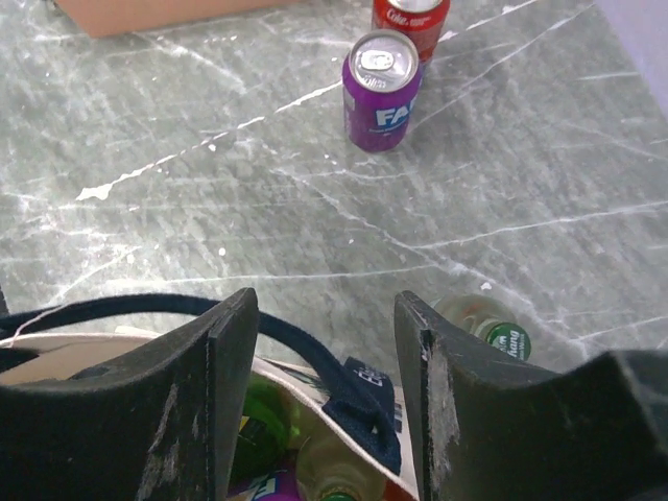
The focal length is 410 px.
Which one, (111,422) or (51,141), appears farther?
(51,141)

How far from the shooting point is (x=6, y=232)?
0.426 metres

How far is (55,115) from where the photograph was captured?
444mm

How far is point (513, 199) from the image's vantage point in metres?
0.419

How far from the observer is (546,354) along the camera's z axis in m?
0.396

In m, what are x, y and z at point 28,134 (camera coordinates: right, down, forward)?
(-0.340, -0.123, 0.441)

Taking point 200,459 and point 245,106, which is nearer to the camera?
point 200,459

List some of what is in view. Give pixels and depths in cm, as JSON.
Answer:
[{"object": "navy strap handle", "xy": [361, 402], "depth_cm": 17.5}, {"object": "green-capped bottle", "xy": [491, 329], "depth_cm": 23.9}]

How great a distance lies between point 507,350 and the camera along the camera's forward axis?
234 millimetres

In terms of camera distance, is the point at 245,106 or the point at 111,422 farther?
the point at 245,106

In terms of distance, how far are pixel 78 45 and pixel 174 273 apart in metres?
0.286

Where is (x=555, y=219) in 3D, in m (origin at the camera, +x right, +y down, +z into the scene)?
(0.217, -0.028, 0.415)

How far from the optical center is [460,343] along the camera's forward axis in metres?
0.093

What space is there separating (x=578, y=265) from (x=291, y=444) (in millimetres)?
320

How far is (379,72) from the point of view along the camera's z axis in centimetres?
32.1

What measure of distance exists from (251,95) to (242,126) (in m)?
0.037

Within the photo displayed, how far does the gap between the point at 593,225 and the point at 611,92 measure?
14.9 centimetres

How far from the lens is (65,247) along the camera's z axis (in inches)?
16.60
